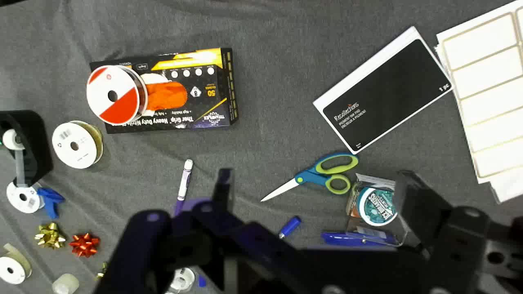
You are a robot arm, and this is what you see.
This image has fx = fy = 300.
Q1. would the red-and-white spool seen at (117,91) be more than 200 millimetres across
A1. no

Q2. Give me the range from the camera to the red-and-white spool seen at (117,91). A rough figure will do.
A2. around 50 centimetres

